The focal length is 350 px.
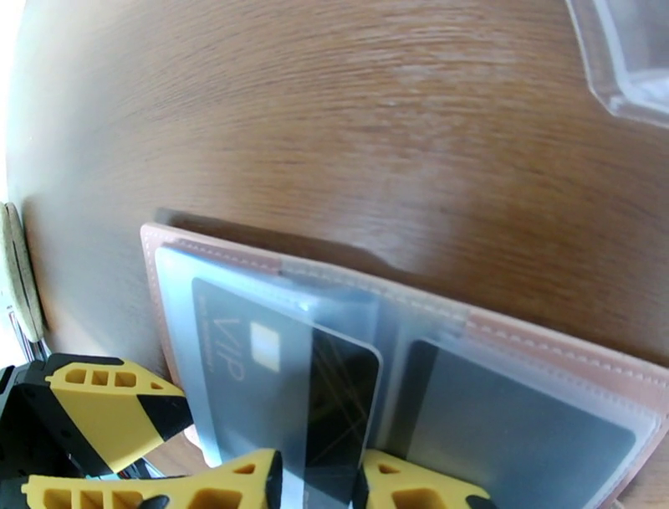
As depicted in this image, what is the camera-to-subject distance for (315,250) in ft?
0.259

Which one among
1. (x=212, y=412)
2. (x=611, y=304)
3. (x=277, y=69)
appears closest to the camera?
(x=611, y=304)

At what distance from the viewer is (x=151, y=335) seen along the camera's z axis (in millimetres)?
136

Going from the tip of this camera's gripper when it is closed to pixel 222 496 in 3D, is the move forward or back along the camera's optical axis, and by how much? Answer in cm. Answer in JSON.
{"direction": "back", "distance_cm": 2.4}

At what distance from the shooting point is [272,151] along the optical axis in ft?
0.251

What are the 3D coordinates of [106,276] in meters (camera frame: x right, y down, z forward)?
(-0.107, -0.001, 0.145)

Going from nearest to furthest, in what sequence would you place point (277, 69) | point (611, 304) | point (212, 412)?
point (611, 304) → point (277, 69) → point (212, 412)

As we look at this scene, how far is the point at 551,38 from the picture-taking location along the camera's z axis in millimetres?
39

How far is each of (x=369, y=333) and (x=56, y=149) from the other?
21.2cm

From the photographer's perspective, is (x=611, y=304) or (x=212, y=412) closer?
(x=611, y=304)

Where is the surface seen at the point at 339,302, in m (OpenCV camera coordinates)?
(0.002, 0.005, 0.067)

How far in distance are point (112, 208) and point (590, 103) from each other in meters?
0.158

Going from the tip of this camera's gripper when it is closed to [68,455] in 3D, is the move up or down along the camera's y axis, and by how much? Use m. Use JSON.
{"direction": "down", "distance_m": 0.033}

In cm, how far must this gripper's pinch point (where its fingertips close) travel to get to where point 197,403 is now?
5.1

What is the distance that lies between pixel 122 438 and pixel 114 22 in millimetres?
175

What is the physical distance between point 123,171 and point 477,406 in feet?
0.443

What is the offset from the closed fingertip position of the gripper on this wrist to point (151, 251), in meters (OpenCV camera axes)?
(-0.060, -0.058, 0.015)

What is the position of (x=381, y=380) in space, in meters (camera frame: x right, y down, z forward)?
(0.011, 0.021, 0.071)

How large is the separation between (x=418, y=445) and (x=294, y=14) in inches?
3.98

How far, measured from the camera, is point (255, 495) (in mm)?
64

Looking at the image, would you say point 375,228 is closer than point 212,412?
Yes

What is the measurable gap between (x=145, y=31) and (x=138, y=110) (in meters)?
0.031

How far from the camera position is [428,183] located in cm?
6.2

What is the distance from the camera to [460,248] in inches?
2.45

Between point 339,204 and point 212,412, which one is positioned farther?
point 212,412

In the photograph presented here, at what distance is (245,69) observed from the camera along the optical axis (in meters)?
0.072

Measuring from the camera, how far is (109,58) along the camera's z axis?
10.0 cm
